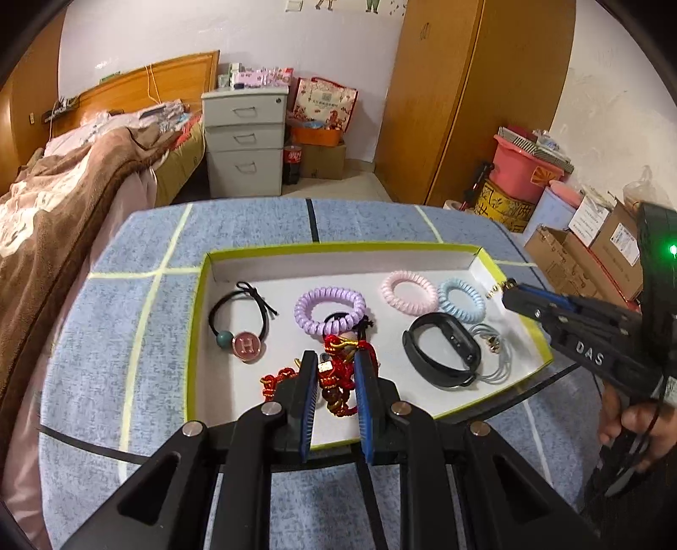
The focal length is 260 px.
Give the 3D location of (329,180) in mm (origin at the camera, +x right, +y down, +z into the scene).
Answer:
(-32, -680, 1492)

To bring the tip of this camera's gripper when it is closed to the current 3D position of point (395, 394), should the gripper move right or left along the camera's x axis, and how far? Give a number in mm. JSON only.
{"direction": "right", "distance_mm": 23}

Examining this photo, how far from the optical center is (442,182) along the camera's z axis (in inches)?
37.25

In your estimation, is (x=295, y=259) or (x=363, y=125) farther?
(x=363, y=125)

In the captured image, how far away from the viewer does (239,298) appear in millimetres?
199

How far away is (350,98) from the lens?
3.811 ft

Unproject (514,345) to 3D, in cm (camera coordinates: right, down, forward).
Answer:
(17.2, 5.2, 20.3)

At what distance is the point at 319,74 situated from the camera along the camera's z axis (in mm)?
1133

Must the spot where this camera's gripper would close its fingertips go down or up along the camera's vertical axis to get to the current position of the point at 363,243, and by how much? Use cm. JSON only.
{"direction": "up", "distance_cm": 7.6}

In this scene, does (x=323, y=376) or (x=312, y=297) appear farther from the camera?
(x=312, y=297)

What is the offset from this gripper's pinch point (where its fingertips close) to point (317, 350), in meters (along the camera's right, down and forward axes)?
(-0.012, 0.007, 0.050)

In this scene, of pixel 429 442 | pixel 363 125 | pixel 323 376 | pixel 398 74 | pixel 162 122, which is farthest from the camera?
pixel 363 125

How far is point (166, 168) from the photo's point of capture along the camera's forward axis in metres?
0.698

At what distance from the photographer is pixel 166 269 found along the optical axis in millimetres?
209

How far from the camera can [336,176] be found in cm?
148.6

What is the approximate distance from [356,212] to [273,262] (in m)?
0.143

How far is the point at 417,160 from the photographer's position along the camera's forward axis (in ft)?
3.380

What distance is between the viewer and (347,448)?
138 millimetres

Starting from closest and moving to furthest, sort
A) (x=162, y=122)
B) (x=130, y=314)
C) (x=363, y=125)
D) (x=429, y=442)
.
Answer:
(x=429, y=442), (x=130, y=314), (x=162, y=122), (x=363, y=125)

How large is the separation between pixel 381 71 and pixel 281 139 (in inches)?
32.66

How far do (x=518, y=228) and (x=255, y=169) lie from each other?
1.251 meters

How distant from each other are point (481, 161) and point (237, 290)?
1083 mm

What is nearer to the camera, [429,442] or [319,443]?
[429,442]

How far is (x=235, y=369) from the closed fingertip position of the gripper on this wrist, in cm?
7.4

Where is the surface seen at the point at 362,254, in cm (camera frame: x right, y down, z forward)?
(2.4, -3.2, 22.6)

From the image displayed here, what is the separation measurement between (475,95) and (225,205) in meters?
0.962

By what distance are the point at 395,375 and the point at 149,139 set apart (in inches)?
47.45
